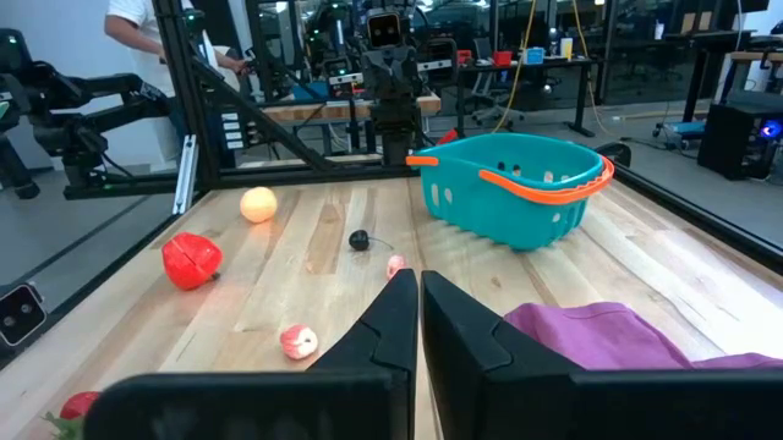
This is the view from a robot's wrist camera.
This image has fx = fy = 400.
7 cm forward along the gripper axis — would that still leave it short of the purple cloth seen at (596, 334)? Yep.
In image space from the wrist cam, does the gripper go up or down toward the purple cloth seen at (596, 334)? Down.
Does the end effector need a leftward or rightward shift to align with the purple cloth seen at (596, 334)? Right.
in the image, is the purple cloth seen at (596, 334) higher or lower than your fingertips Lower.
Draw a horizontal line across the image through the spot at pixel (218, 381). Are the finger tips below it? Nope.
